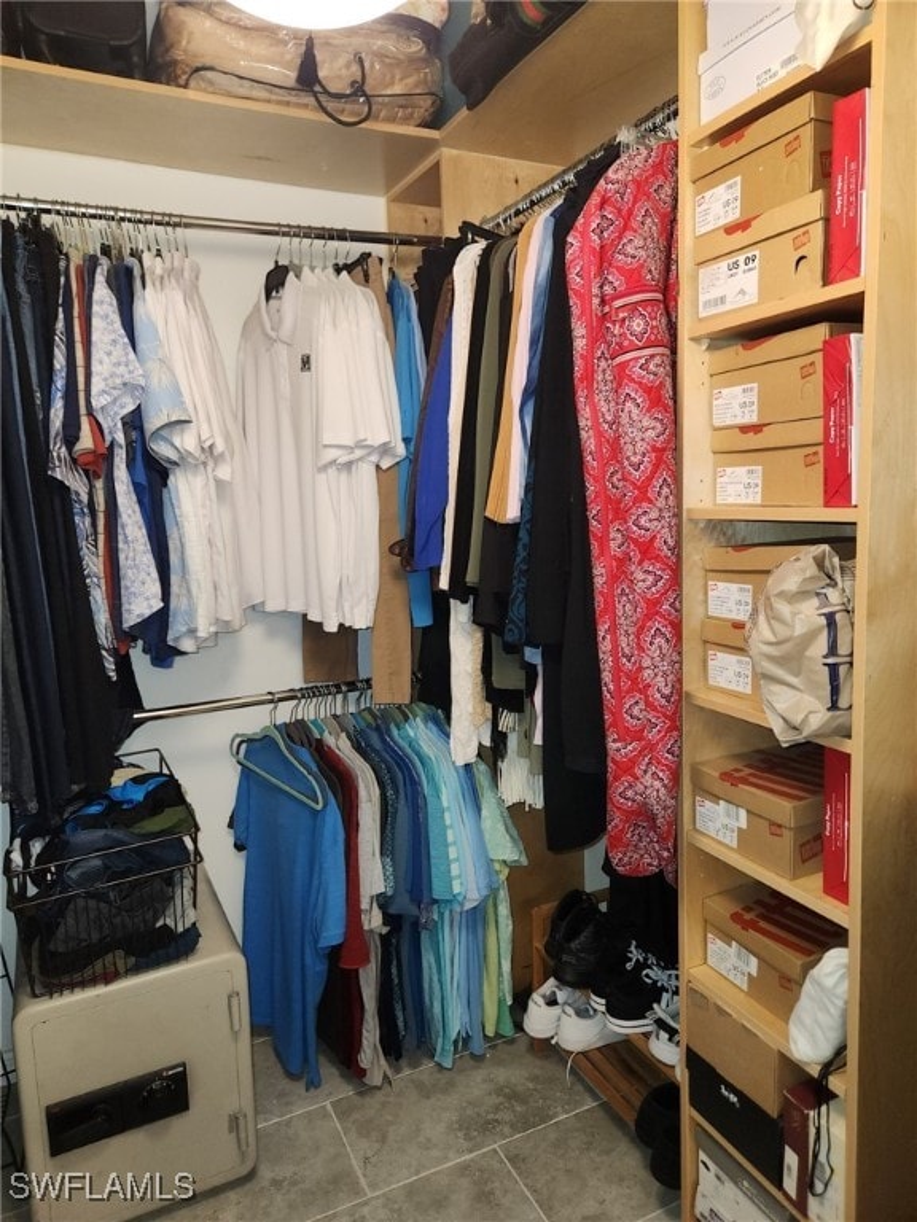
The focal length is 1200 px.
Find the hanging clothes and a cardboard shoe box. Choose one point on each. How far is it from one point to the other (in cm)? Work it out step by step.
Hanging clothes: pixel (637, 486), depth ≈ 194.5 cm
Cardboard shoe box: pixel (764, 164), depth ≈ 174.5 cm
Gap across the image ≈ 47.2 cm
Depth gap = 194.5 − 174.5 = 20.0 cm
Total distance = √(gap across the image² + depth gap²) = √(47.2² + 20.0²) = 51.3 cm
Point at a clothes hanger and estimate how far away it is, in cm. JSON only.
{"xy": [268, 775], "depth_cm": 262.2}
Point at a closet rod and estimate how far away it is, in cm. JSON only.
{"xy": [252, 699], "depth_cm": 283.4}
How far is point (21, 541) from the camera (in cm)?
215.7
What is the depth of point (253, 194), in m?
2.838
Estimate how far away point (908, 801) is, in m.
1.747
